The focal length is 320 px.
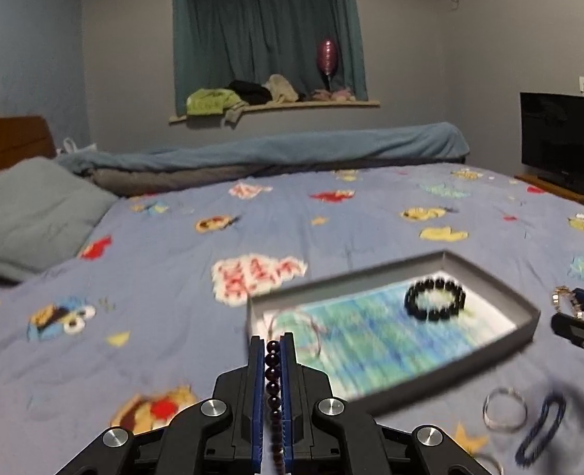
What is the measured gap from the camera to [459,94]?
7.078 feet

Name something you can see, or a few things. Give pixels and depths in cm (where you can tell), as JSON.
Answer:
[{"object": "dark purple bead bracelet", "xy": [275, 392]}, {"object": "dark blue bracelet", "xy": [540, 428]}, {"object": "silver bangle", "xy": [504, 408]}, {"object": "tray", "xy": [532, 319], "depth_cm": 25.1}]

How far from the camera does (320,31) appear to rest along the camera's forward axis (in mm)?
2574

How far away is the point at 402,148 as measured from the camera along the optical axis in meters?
1.28

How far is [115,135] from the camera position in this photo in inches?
81.42

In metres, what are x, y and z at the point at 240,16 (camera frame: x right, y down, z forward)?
(-0.440, -2.080, 2.419)

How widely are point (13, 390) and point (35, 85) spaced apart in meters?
1.81

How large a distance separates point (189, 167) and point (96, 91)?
156.0cm

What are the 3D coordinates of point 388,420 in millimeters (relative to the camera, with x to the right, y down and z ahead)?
(81, 144, 217)

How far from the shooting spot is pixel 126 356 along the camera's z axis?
315 millimetres

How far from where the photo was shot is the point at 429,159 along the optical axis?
50.77 inches

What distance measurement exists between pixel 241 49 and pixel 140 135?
1244 mm

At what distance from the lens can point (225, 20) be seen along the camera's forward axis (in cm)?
240.8

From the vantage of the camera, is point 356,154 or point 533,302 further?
point 356,154

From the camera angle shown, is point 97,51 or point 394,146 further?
point 97,51

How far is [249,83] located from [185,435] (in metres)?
2.69

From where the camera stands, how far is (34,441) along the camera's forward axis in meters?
0.17
